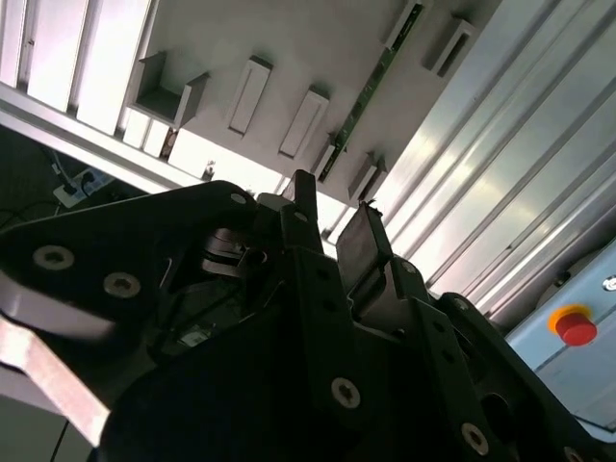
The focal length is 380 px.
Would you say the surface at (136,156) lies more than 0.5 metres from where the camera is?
No.

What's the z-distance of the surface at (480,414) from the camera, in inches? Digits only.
2.9

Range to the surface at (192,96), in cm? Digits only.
26.2

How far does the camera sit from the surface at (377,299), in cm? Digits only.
11.7

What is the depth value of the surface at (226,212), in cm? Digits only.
10.4

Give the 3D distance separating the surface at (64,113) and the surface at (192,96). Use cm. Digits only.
12.9

